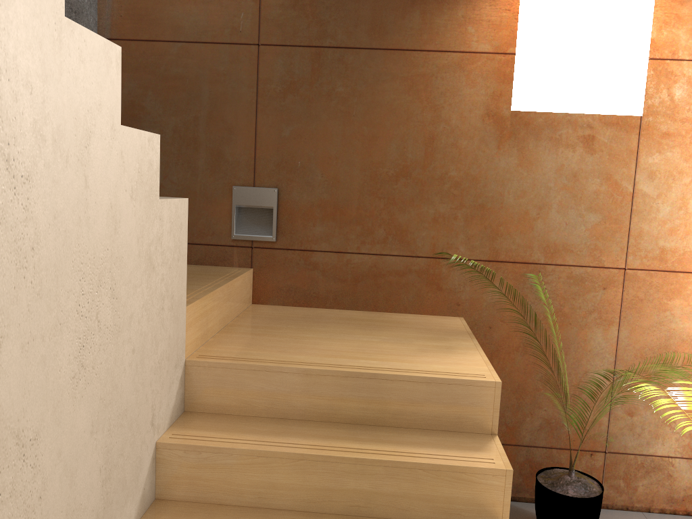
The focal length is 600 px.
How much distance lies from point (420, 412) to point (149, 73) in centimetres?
207

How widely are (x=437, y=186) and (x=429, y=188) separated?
0.04 meters

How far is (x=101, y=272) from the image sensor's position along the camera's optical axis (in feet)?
4.51

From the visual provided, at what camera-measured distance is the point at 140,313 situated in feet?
5.29

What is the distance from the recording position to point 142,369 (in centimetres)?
165

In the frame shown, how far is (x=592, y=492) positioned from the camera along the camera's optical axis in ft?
8.53

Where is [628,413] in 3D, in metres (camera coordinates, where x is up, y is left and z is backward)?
(-0.75, -1.38, -2.93)

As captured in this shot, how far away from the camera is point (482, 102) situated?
2815 millimetres

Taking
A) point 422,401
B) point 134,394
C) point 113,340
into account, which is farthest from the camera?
point 422,401

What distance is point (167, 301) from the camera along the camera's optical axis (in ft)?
5.96

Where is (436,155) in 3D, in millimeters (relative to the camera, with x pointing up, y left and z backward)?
(498, -430, -2857)

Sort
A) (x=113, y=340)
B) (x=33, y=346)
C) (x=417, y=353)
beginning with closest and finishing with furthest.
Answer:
1. (x=33, y=346)
2. (x=113, y=340)
3. (x=417, y=353)

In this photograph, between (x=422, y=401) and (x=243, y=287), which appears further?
(x=243, y=287)

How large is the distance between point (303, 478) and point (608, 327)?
1.82 m

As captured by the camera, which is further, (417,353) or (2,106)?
(417,353)

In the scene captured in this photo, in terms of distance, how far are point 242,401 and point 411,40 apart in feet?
5.97

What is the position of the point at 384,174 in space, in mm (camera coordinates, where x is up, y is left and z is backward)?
(408, -187, -2885)

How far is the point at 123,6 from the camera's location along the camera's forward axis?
288cm

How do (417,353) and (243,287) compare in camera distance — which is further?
(243,287)

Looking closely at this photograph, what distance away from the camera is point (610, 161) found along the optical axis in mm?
2806

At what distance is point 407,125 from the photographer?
2.85 m

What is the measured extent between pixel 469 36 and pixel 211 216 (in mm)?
1498

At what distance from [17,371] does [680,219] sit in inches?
110
